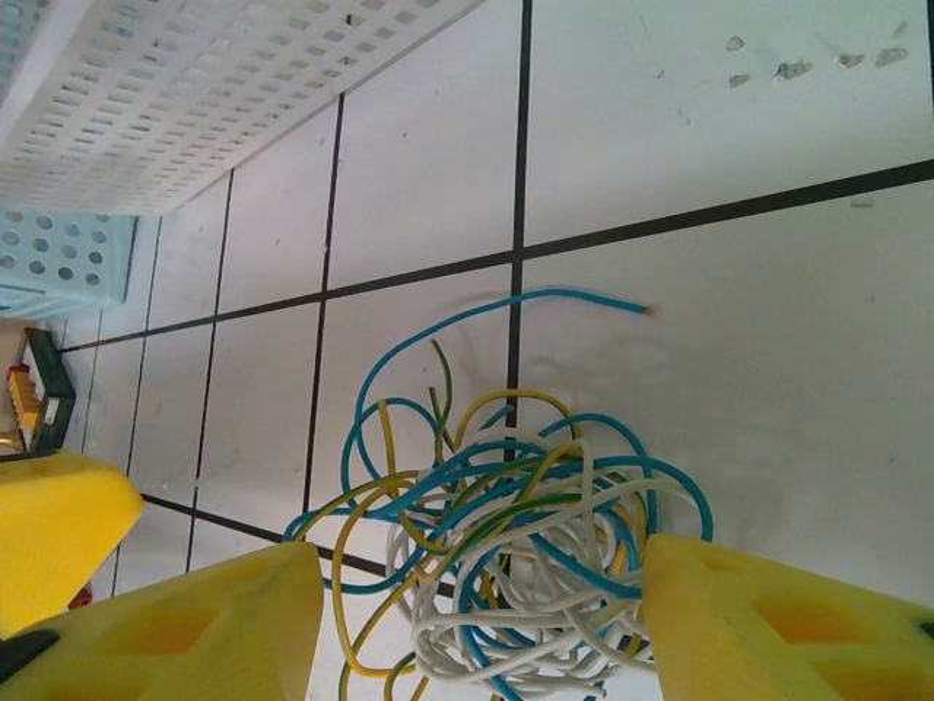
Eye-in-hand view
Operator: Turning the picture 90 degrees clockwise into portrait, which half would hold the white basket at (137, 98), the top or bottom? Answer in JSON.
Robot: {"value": "top"}
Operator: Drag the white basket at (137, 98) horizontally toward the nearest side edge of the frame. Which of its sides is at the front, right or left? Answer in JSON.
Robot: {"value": "left"}
